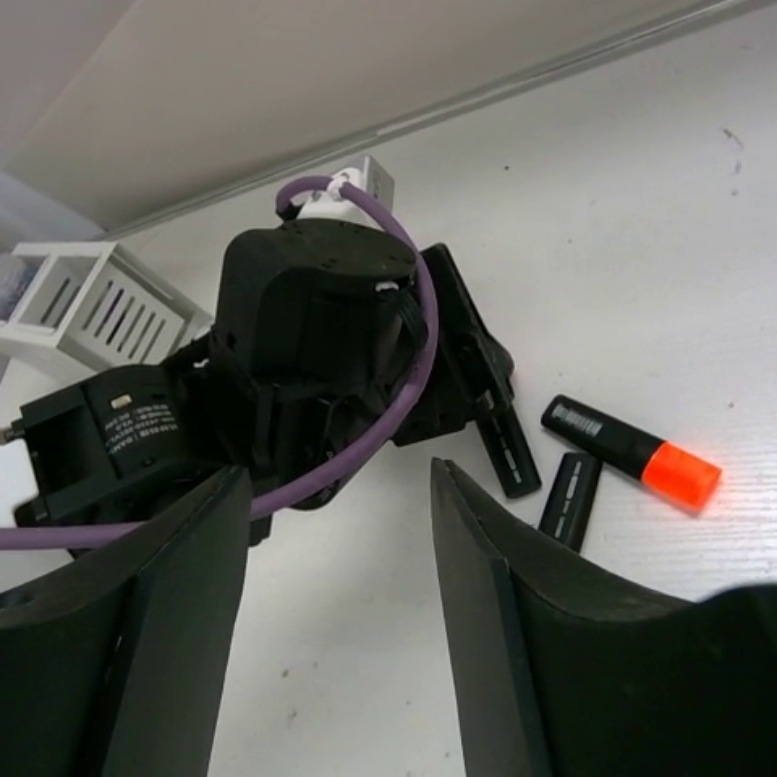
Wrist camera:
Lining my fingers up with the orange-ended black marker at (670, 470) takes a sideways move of 17 cm to the right.
